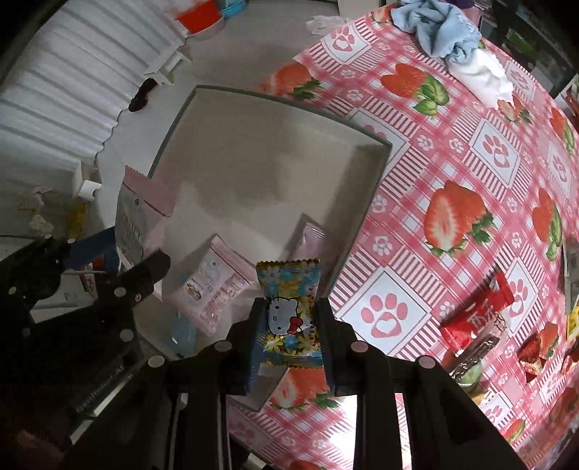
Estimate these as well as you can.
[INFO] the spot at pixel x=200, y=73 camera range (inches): 39.6
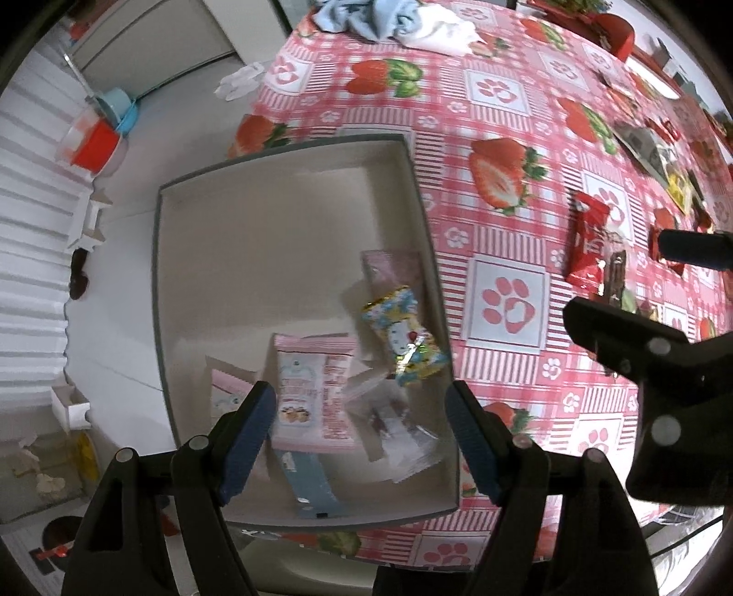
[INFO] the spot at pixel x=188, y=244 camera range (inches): 7.9
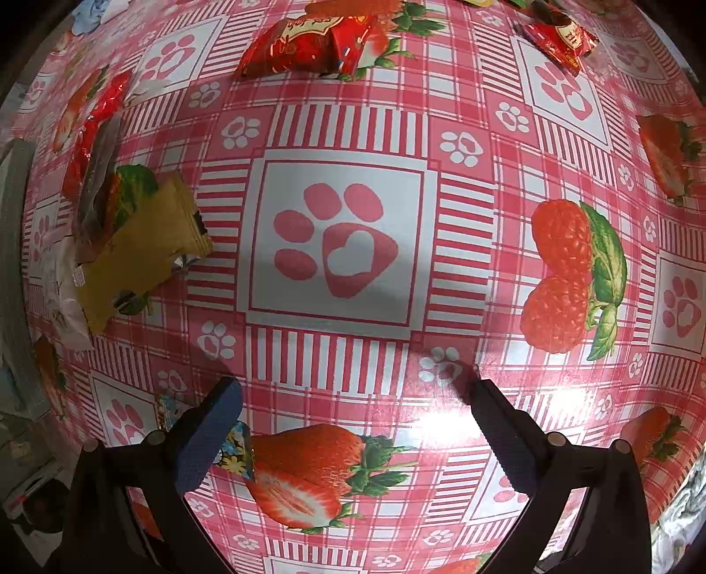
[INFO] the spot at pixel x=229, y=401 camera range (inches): 3.7
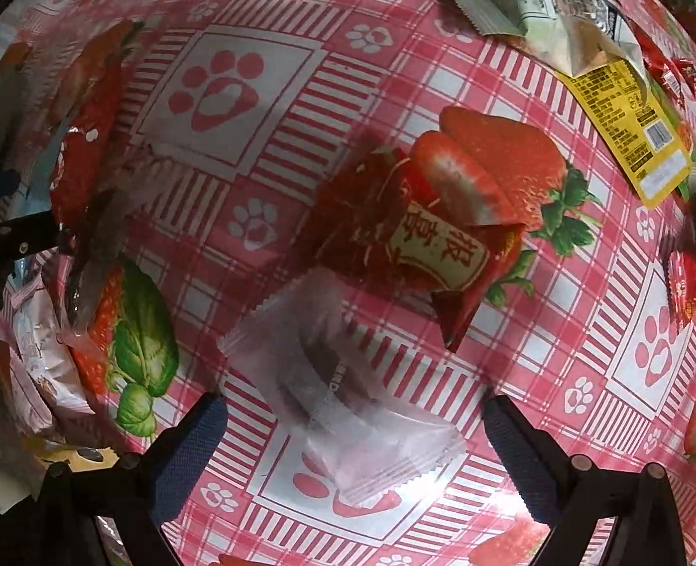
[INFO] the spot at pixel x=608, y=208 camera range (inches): 4.0
